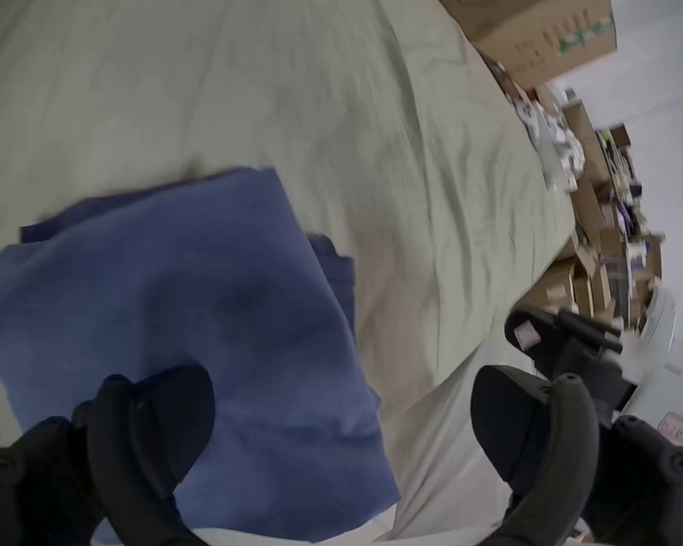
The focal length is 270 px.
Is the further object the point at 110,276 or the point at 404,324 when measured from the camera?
the point at 404,324

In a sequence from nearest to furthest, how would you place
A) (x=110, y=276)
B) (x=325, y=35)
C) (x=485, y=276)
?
(x=110, y=276) → (x=325, y=35) → (x=485, y=276)

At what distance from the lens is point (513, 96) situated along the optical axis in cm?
55.5

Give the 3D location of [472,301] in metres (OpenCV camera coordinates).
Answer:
(0.147, 0.034, 0.277)

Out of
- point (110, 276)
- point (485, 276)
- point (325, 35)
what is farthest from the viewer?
point (485, 276)

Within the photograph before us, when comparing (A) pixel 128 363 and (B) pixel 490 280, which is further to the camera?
(B) pixel 490 280

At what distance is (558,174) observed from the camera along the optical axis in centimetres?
55.7

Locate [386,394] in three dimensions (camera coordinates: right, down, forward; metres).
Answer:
(0.037, 0.102, 0.206)

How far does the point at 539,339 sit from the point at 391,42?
388 millimetres

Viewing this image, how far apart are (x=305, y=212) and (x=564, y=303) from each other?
1.36 m

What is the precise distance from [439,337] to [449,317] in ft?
0.08

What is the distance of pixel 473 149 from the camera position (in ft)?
1.08

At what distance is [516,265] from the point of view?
0.36 meters

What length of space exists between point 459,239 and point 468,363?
0.472 ft

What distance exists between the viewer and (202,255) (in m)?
0.13

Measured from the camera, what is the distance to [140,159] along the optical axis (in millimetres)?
124

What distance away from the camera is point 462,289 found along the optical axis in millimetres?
268

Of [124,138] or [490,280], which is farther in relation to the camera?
[490,280]

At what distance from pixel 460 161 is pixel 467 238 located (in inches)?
4.15

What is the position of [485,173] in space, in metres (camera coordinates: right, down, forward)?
(0.212, -0.143, 0.336)

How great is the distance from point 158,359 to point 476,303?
302 mm

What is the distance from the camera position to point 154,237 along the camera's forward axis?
0.12 m

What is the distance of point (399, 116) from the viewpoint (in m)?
0.25
